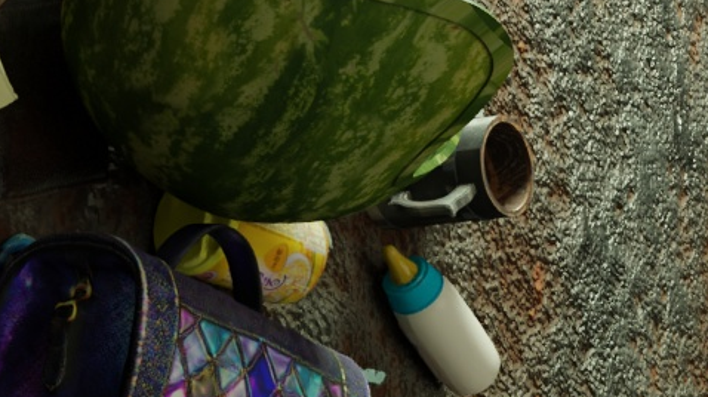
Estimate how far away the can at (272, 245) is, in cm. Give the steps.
Edge pixels: (152, 237), (326, 267)
Physical span ~ 11.3 cm
Span in pixels = sqrt((326 - 152)**2 + (267 - 237)**2) = 177 px
Focal length ~ 1360 px
Depth = focal length * physical span / span in pixels = 1360 * 11.3 / 177 = 86.8 cm
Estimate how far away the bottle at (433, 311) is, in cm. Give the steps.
Edge pixels: (384, 246), (484, 390)
Physical span ~ 13.3 cm
Span in pixels = sqrt((484 - 384)**2 + (390 - 246)**2) = 175 px
Depth = focal length * physical span / span in pixels = 1360 * 13.3 / 175 = 103.4 cm
